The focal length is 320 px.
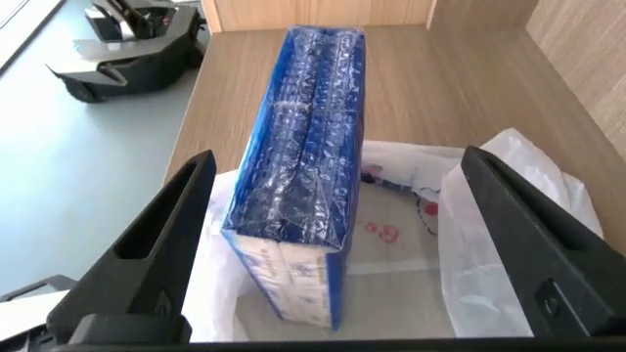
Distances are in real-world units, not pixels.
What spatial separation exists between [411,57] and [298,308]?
0.381 meters

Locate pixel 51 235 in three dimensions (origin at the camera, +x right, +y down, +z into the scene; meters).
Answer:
(-0.961, 0.227, 1.180)

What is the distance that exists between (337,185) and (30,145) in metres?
1.847

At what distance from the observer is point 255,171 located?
13.8 centimetres

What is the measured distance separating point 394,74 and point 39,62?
2203 mm

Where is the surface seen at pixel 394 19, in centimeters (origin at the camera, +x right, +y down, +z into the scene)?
(12.9, -23.9, 49.2)

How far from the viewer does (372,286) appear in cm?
26.7

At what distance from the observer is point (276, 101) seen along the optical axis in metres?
0.160

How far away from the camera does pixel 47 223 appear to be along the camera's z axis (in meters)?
1.213

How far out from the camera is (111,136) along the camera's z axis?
4.836 ft

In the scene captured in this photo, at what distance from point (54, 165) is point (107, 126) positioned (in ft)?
0.896

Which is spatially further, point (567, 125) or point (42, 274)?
point (42, 274)

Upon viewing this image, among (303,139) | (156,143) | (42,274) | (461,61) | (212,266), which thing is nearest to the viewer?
(303,139)

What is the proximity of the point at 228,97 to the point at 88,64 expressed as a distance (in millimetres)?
1470

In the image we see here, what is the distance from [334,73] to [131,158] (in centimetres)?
145.1

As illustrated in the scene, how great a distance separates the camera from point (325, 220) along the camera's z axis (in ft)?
0.408

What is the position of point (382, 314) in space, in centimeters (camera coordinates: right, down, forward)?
(5.7, 11.1, 25.3)

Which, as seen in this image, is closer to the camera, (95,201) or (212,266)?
(212,266)

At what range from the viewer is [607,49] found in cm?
36.0

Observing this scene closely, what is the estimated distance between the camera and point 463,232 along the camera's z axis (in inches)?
10.31

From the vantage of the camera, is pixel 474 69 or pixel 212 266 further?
pixel 474 69

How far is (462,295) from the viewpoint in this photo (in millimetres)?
244

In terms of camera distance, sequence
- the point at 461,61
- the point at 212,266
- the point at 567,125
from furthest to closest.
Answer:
the point at 461,61 > the point at 567,125 > the point at 212,266
